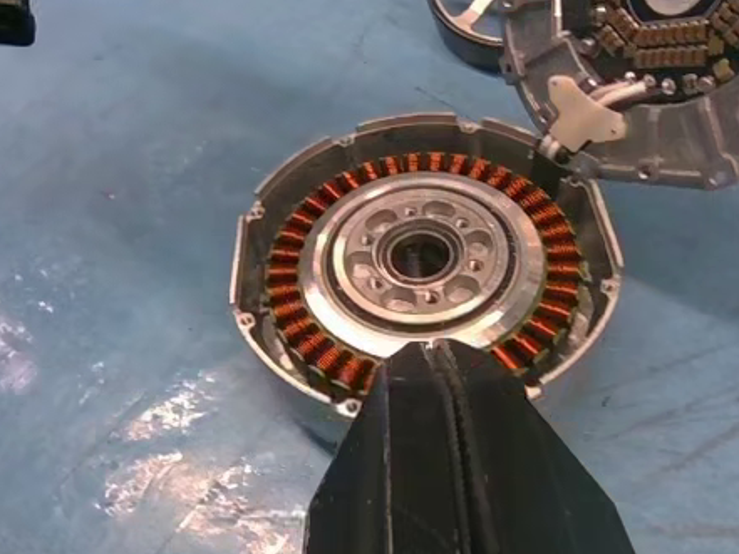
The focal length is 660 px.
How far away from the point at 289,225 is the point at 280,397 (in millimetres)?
48

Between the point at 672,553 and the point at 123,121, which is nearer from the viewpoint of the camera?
the point at 672,553

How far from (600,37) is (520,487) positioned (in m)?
0.135

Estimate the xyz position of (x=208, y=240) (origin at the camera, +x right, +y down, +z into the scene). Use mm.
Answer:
(-54, -12, 226)

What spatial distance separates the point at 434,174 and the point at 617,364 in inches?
2.79

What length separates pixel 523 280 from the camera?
0.163 m

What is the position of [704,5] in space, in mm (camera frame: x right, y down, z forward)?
(73, -59, 148)

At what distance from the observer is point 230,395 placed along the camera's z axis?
0.187 meters

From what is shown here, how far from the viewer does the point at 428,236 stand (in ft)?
0.577

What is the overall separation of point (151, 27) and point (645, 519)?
0.934ft

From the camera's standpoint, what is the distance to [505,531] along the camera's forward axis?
0.063 m

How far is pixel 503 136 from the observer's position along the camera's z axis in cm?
18.9

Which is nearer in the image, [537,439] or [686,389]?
[537,439]

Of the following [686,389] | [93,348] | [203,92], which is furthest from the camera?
[203,92]

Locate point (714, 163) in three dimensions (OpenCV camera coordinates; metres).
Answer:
(0.076, -0.025, 0.149)

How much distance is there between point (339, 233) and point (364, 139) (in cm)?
3.4

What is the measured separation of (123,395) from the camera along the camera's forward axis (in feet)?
0.623

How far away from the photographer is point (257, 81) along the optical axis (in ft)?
0.914

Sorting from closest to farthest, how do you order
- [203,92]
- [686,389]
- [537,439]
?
[537,439], [686,389], [203,92]

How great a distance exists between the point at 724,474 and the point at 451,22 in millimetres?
184

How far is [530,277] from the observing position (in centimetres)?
16.3

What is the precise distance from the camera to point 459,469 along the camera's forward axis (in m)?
0.070

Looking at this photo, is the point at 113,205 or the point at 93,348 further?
the point at 113,205
